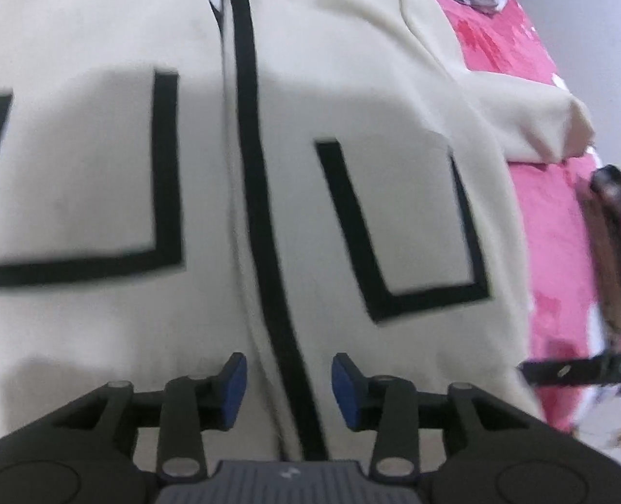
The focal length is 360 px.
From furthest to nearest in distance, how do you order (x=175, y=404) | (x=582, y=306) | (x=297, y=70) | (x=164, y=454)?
(x=582, y=306), (x=297, y=70), (x=175, y=404), (x=164, y=454)

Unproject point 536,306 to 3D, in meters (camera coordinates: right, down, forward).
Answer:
(0.217, 0.046, 0.301)

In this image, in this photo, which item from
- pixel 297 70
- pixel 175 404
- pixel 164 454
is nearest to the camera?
pixel 164 454

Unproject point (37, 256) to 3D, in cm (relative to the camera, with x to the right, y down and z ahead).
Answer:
(-12.5, -0.2, 13.5)

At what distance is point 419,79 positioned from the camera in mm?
266

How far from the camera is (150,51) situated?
18.9 cm

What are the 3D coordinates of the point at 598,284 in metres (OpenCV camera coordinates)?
(0.401, 0.032, 0.392)

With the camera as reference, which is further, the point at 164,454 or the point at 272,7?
the point at 272,7

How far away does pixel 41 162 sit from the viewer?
0.14 m

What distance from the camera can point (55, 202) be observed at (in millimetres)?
145

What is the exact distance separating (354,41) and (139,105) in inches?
6.92

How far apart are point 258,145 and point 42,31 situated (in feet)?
0.59

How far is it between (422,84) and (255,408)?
0.26 m

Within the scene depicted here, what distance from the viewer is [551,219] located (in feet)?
1.19

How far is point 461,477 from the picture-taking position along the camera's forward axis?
0.05 meters

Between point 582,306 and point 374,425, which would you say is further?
point 582,306

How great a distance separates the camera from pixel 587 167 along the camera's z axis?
0.49 meters

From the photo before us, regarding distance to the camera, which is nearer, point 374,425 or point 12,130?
point 374,425

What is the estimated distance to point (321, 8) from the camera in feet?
0.86

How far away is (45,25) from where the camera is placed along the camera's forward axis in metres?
0.17

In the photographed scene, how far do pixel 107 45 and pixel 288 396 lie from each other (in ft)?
0.76

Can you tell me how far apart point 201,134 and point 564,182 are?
46.9 centimetres

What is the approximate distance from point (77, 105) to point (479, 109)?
0.33m
